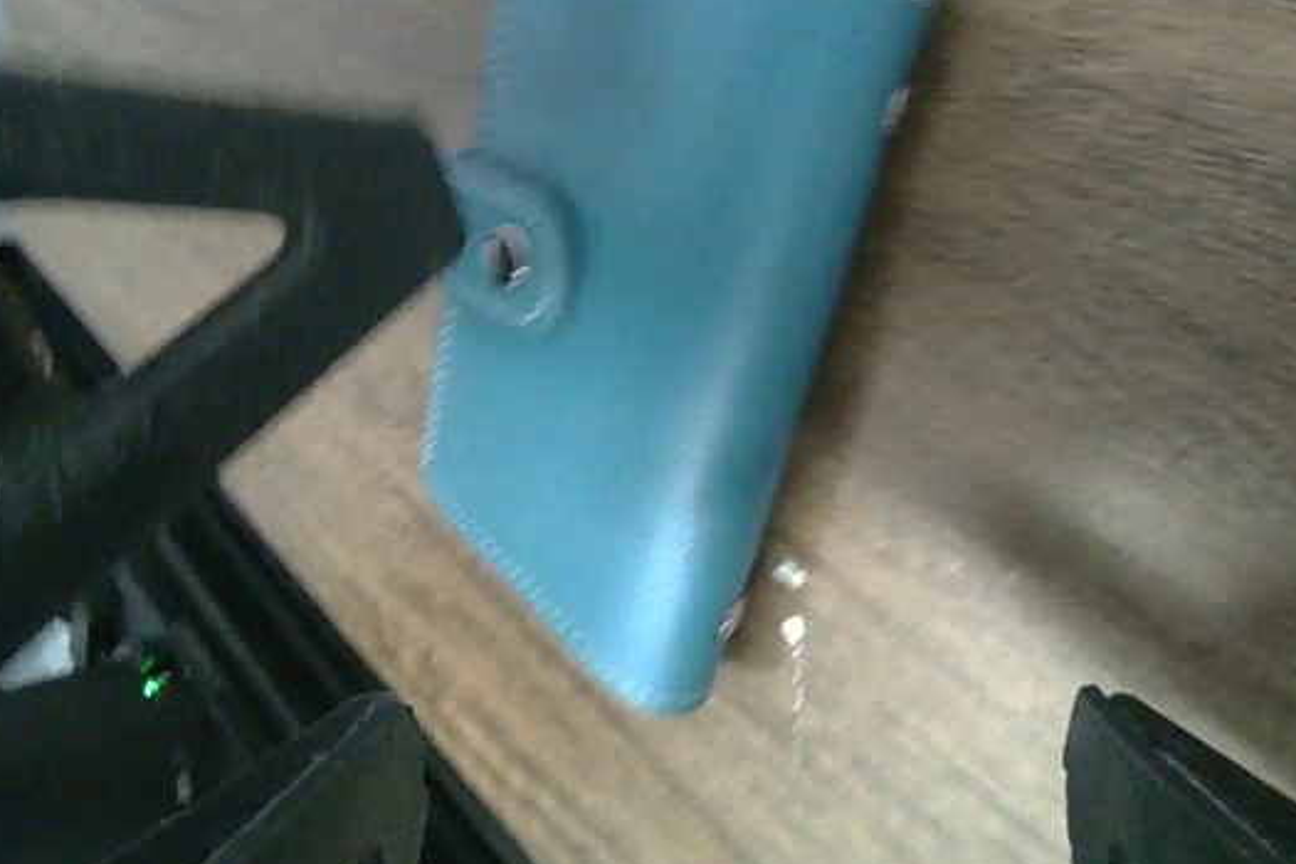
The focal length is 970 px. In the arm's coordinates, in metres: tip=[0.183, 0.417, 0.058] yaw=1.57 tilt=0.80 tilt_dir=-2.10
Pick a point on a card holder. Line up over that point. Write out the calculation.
Card holder: at (660, 307)
Where the gripper would land: (954, 651)
Offset right in the picture ≈ -0.032 m
Offset up in the picture ≈ 0.045 m
Picture right, in the arm's axes = (cos(yaw), sin(yaw)) = (cos(1.57), sin(1.57)) = (0.001, 1.000)
Picture up, in the arm's axes = (-sin(yaw), cos(yaw)) = (-1.000, 0.001)
Move = offset right * picture right + offset up * picture up = -0.032 * (0.001, 1.000) + 0.045 * (-1.000, 0.001) = (-0.045, -0.032) m
Goal = tip + move = (0.183, 0.417) + (-0.045, -0.032) = (0.138, 0.385) m
Length of the move = sqrt((-0.045)^2 + (-0.032)^2) = 0.055 m
Already lined up (within 0.02 m)? 0.055 >= 0.02, so no
